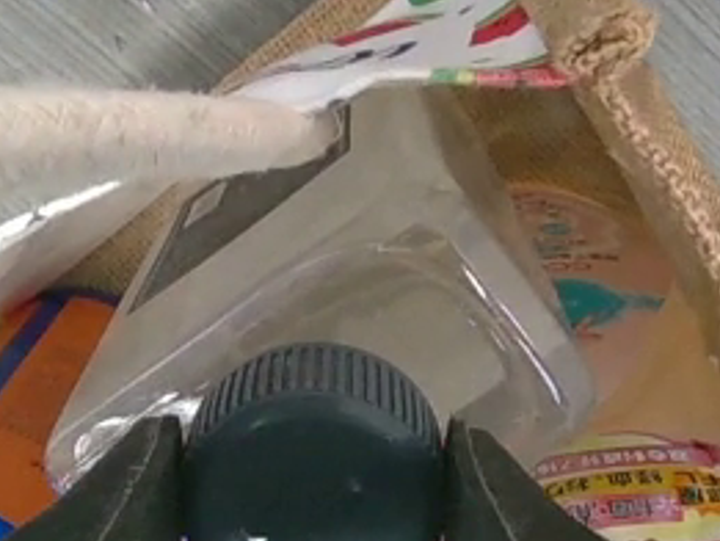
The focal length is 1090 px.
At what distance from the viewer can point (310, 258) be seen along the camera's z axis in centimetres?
14.7

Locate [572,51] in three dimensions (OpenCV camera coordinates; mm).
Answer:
(27, -28, 142)

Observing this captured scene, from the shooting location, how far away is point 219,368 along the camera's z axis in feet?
0.495

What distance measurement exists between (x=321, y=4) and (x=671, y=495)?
178mm

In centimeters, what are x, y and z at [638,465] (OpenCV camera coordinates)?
(4.0, 2.8, 15.6)

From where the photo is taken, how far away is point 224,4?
0.293 metres

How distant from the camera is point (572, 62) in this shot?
0.141m

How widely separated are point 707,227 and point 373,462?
2.43 inches

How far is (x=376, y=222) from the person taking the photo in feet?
0.481

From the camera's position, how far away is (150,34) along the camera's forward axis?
295 mm

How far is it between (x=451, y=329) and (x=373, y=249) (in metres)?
0.016

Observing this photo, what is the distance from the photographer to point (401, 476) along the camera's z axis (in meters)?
0.130

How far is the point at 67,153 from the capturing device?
10.3 cm

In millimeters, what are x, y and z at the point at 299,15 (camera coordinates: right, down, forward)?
(-16, -68, 294)

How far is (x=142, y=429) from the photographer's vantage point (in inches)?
5.38
